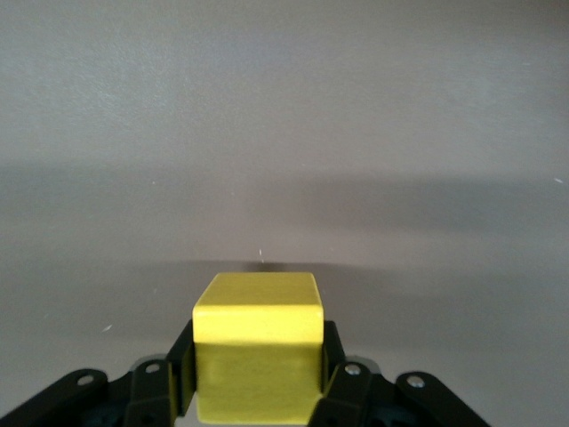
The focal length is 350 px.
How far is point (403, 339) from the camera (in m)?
0.217
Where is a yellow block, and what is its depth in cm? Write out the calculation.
Pixel: (258, 357)
Edges: (195, 348), (322, 348)
Size in the image = 322 - 195 = 127 px
True size ≈ 5.0 cm
Distance = focal length × true size / size in the image = 350 × 5.0 / 127 = 13.8 cm
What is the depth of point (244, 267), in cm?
20.9
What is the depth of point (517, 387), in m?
0.222
